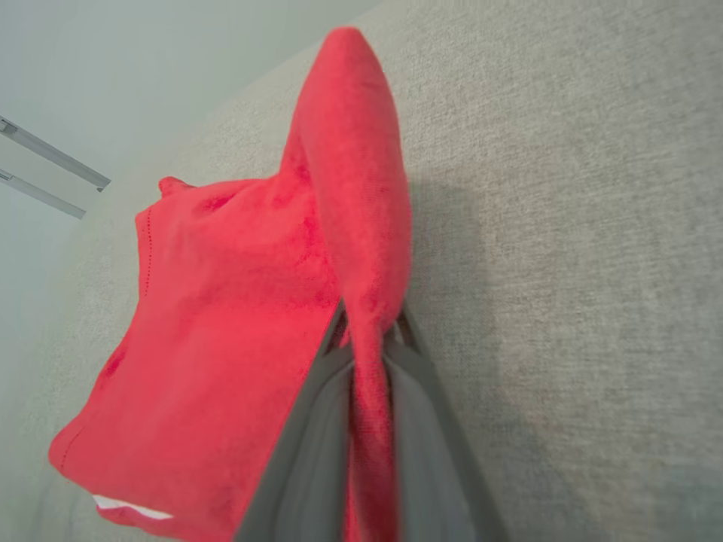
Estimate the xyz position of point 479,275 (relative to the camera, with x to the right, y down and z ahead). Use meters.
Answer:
(0.042, 0.002, 0.133)

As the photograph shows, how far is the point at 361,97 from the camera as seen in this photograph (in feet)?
0.310

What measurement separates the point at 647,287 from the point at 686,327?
0.046 feet

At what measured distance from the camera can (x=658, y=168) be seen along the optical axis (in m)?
0.115

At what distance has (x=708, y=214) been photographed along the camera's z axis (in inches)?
4.04

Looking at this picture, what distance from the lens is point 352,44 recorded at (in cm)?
9.6

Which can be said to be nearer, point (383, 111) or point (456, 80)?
point (383, 111)

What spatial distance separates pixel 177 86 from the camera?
0.766 meters

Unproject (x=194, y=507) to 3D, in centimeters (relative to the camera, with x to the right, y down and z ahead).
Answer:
(-6.0, 8.5, 13.0)

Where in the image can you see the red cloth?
(359, 226)

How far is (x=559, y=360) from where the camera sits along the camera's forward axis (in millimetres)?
110

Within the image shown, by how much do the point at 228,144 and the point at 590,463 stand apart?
315mm

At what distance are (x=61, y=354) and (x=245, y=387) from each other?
319 mm

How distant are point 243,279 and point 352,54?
3.38 inches

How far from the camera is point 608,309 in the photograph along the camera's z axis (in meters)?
0.108

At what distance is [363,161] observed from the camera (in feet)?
0.298

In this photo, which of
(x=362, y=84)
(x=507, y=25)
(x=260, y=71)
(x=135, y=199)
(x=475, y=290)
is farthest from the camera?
(x=260, y=71)

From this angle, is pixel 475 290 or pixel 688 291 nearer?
pixel 688 291
